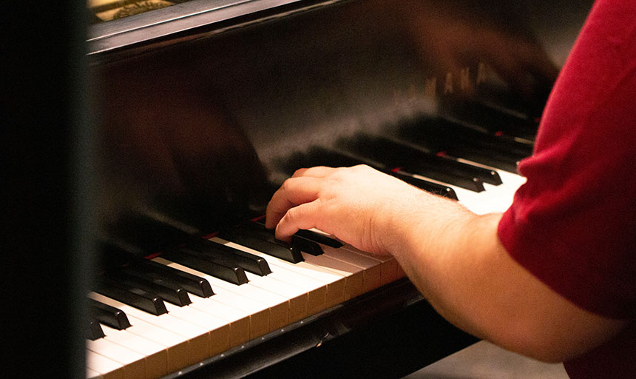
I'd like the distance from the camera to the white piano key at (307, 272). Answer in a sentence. Relative to the camera, the white piano key at (307, 272) sits at a depth of 1007 millimetres.
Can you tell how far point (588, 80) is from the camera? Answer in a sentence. The depth of point (588, 80) is 757 millimetres.
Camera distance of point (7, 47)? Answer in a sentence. The distance between the lens and point (7, 47) is 473 millimetres.
